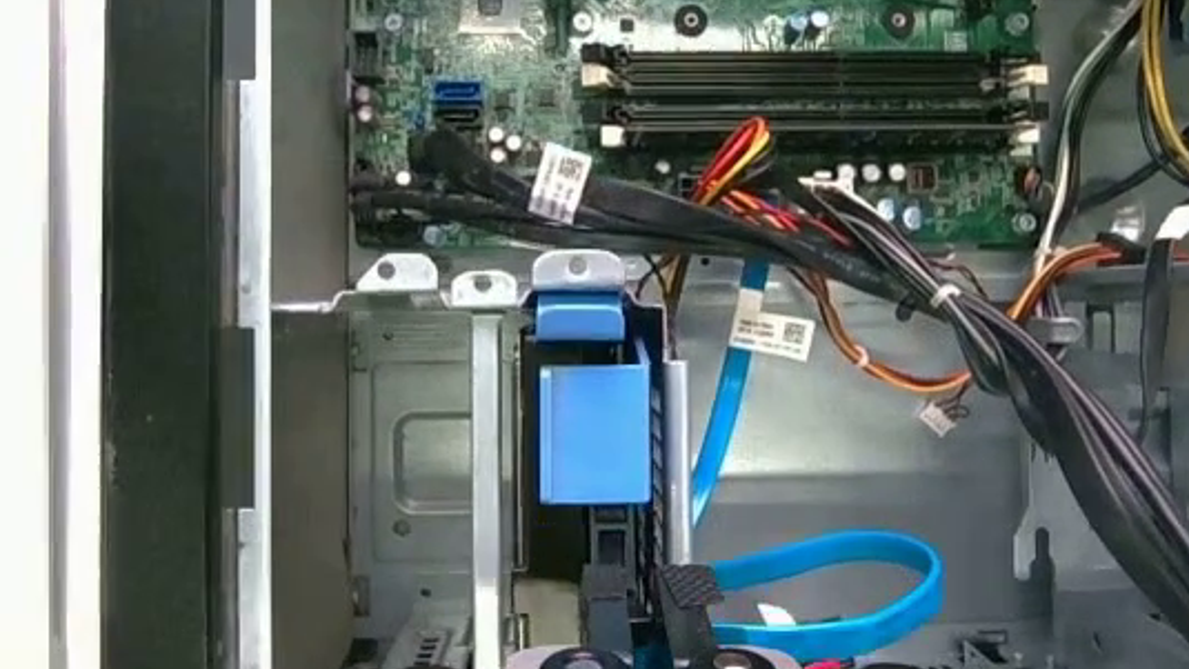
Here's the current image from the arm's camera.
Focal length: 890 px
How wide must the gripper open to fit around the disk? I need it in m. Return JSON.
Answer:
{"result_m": 0.021}
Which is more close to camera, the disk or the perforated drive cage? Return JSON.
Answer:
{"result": "disk"}
